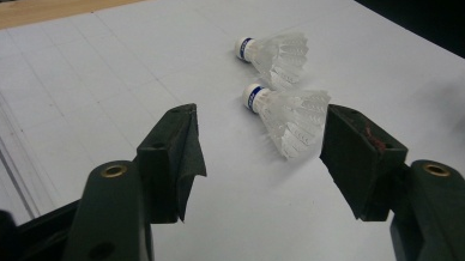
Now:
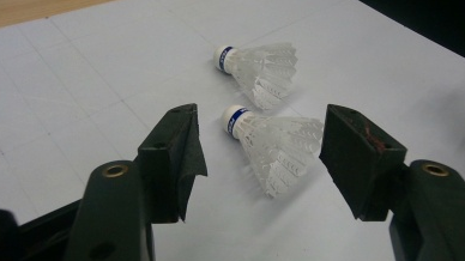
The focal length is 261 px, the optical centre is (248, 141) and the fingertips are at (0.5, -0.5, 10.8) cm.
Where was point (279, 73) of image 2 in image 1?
[292, 62]
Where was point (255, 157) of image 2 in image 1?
[271, 128]
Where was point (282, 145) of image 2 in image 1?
[294, 119]
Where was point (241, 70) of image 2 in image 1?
[259, 58]
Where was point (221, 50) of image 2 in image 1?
[241, 41]
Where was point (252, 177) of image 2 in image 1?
[269, 143]
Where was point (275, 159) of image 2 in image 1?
[287, 130]
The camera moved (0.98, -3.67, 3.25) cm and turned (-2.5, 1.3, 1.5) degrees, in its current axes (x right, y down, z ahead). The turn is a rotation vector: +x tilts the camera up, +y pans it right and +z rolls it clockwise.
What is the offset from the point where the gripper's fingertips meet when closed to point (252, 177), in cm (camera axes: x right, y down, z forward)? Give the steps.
Match in image 1: (269, 143)
Lens distortion: small
Corrected for the turn = (269, 143) rotated by (2.5, -1.3, -1.5) degrees = (263, 131)
Shift in y = 131 - 177 = -46 px
Pixels from centre = 131 - 141 = -10 px
Depth = (focal length * move down - pixels from centre * move ahead) / shift = (261 * (-3.67) - (-10) * 3.25) / (-46) = (-957.87 - (-32.5)) / (-46) = -925.37 / (-46) = 20.1 cm
Right of the camera = (x - centre x) * depth / focal length = (252 - 248) * 20.1 / 261 = 0.3 cm
Down from the camera = (y - centre y) * depth / focal length = (177 - 141) * 20.1 / 261 = 2.8 cm
Offset = (right, down, depth) - fingertips = (0.3, 2.8, 20.1) - (0.5, -0.5, 10.8) = (-0.2, 3.3, 9.3) cm
Between the fingers? no
